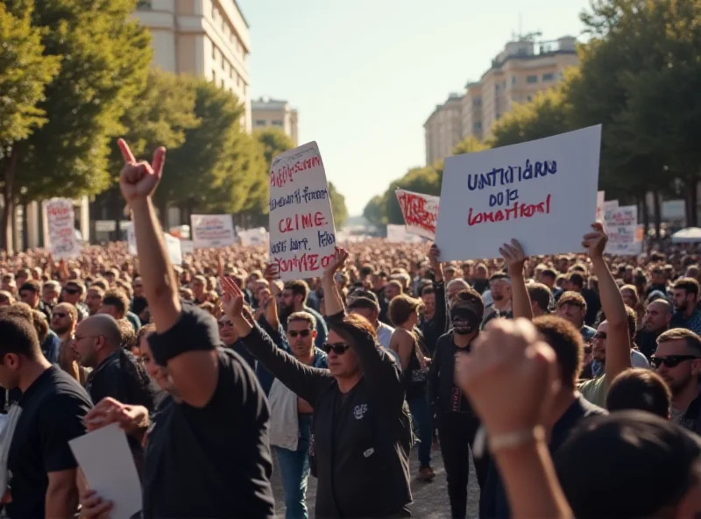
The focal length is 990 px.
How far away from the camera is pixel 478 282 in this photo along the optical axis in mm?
14727

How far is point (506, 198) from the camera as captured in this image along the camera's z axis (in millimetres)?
5676

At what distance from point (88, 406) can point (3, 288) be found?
337 inches

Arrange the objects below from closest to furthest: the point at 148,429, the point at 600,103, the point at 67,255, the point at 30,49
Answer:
the point at 148,429 < the point at 67,255 < the point at 30,49 < the point at 600,103

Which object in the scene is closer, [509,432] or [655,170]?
[509,432]

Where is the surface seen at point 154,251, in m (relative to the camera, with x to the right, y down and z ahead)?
(-0.59, -0.02, 2.96)

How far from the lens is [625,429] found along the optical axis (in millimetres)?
2064

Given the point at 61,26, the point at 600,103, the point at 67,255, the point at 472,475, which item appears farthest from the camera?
the point at 600,103

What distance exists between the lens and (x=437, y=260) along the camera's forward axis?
6105 millimetres

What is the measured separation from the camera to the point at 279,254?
23.7ft

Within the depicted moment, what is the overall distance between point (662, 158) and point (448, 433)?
110 ft

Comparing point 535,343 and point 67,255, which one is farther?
point 67,255

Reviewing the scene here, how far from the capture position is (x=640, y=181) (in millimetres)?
41562

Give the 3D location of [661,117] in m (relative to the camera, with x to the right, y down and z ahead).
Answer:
(10.77, -4.91, 34.38)

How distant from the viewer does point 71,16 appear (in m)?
29.7

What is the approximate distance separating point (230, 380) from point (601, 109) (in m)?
39.0

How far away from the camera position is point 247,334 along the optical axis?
4773mm

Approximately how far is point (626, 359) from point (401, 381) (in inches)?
42.3

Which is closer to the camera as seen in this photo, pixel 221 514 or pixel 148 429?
pixel 221 514

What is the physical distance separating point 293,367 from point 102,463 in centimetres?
175

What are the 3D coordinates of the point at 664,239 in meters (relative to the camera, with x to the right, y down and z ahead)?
(14.63, -0.92, 46.19)

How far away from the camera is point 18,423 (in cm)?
376

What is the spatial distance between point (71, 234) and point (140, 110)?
83.4 ft
